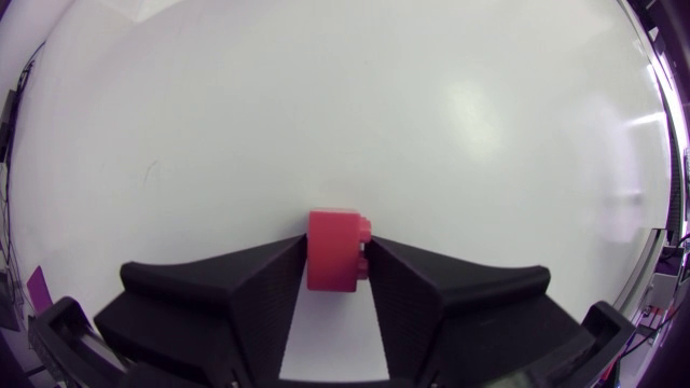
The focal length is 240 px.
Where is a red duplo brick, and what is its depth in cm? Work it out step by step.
Position in the image: (331, 255)
Endpoints: (307, 250), (363, 252)
Size in pixels = √((363 − 307)² + (252 − 250)²) = 56 px
Actual size ≈ 2.3 cm
Depth = focal length × actual size ÷ size in pixels = 240 × 2.3 ÷ 56 = 9.9 cm
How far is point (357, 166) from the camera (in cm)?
12.3
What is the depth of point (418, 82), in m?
0.126
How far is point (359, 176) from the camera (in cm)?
12.3
